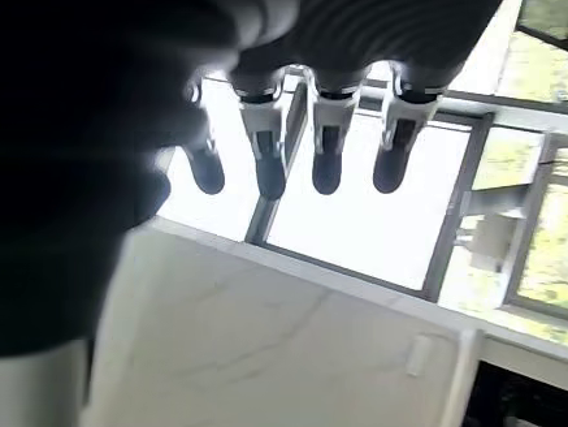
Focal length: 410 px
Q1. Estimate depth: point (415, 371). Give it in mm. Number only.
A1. 1416

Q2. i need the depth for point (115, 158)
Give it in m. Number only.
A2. 0.064

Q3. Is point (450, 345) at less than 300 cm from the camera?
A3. yes

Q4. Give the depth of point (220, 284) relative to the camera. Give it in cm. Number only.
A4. 177.8

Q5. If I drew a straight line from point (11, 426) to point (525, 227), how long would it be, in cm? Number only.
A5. 144.9

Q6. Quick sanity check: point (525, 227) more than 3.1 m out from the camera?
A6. no

